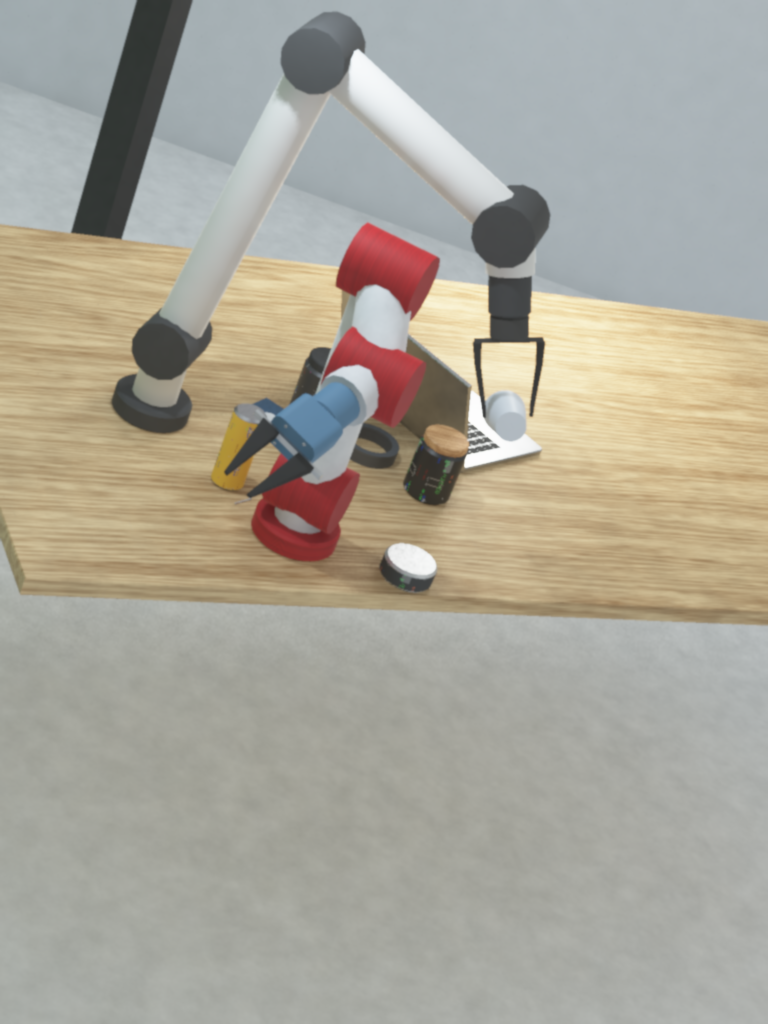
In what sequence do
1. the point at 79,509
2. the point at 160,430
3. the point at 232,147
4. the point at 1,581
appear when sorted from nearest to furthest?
1. the point at 79,509
2. the point at 160,430
3. the point at 1,581
4. the point at 232,147

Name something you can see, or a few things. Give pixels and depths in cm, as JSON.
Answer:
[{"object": "can", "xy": [408, 568], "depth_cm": 316.0}]

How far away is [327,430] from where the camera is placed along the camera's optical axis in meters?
2.780

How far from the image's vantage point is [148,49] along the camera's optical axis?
14.351ft

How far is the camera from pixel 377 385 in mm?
2848

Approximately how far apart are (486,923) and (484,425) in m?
0.955

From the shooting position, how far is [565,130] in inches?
244.88

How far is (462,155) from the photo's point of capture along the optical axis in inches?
119.42

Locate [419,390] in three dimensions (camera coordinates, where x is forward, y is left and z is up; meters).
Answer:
(3.499, -0.059, 0.203)

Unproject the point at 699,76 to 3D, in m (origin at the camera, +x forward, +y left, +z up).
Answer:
(6.095, -0.919, 1.269)

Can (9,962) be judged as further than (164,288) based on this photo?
No

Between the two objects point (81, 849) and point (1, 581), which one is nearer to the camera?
point (81, 849)

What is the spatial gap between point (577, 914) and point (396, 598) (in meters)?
1.136

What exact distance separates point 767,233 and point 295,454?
12.626 ft

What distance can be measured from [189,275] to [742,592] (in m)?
1.074

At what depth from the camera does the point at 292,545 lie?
10.246 feet

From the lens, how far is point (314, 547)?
10.274 feet

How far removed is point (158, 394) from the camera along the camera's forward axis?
10.814 ft
